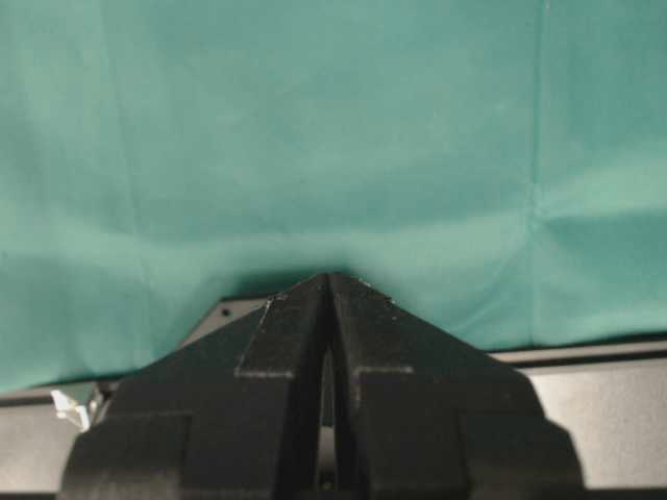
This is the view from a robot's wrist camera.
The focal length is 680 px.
What's the z-distance of point 417,100 from the camera? Tell me briefly.
It's roughly 369 millimeters from the lens.
Estimate the camera's range to point 548,271. Tell me briefly.
Point 548,271 sits about 411 millimeters away.
In three-dimensional space, how far apart are point 650,103 and point 145,354? Tell me briefly.
Somewhere around 332 millimeters.
What's the z-distance of point 365,267 from the camera? Tell me briefly.
Around 406 millimeters.
what depth is point 650,103 at
Tell me briefly.
Roughly 374 millimeters.
distance from camera to point 145,354? Tell me briefly.
The depth is 426 millimeters.
I'd like to know the distance between point 207,169 and point 365,267. Tell me briefly.
My estimate is 108 millimeters.
